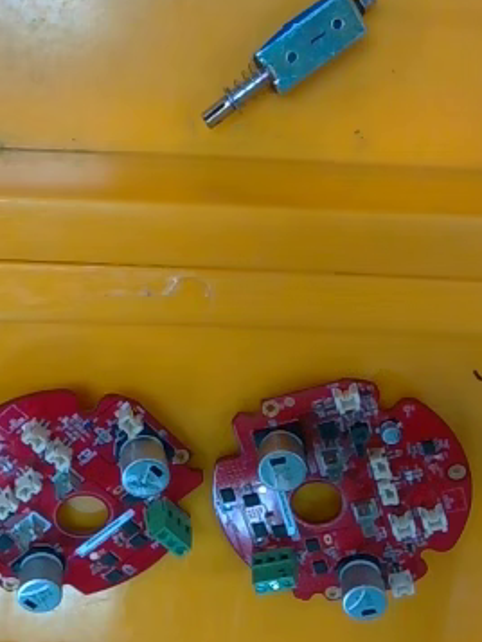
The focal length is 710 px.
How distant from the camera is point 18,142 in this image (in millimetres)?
216

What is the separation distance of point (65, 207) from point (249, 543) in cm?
15.9

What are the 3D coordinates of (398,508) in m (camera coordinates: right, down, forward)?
(0.056, 0.067, 0.255)

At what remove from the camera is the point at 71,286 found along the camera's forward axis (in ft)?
0.546

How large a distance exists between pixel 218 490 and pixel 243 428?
0.027 meters

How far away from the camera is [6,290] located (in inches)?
6.48

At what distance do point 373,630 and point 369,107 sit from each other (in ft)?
0.676

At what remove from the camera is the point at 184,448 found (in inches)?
9.86

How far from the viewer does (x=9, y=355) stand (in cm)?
23.6

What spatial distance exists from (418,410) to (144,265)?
0.401ft

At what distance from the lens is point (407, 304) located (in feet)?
0.584

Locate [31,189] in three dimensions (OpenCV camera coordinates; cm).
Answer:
(-5.2, -3.2, 17.1)

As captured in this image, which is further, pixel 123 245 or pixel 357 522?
pixel 357 522

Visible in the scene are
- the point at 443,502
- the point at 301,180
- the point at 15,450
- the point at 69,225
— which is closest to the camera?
the point at 69,225

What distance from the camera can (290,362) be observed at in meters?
0.249

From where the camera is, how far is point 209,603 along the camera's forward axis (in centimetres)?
27.9

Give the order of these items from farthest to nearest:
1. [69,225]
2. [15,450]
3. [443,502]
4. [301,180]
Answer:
[443,502], [15,450], [301,180], [69,225]

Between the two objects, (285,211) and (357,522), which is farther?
(357,522)

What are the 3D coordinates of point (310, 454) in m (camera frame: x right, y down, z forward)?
(0.024, 0.047, 0.252)

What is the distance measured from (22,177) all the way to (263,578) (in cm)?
16.6

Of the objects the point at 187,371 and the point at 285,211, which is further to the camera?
the point at 187,371

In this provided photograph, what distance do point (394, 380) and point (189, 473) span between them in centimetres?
8.0

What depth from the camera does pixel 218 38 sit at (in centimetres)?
21.4
